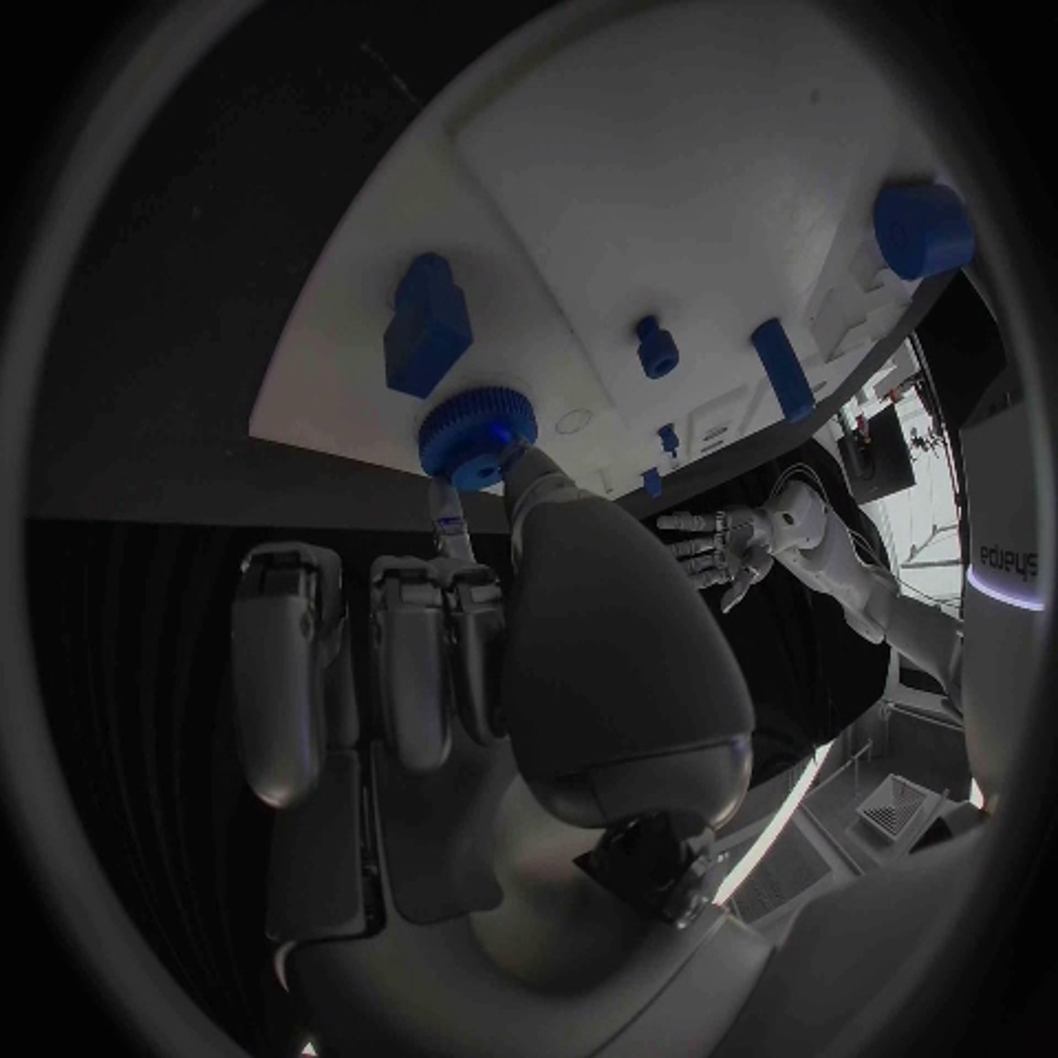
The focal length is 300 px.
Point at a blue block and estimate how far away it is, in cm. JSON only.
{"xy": [428, 331], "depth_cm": 5.8}
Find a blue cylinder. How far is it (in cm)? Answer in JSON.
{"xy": [770, 340], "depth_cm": 9.5}
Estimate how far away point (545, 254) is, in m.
0.06
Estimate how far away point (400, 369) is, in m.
0.07
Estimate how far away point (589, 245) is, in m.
0.06
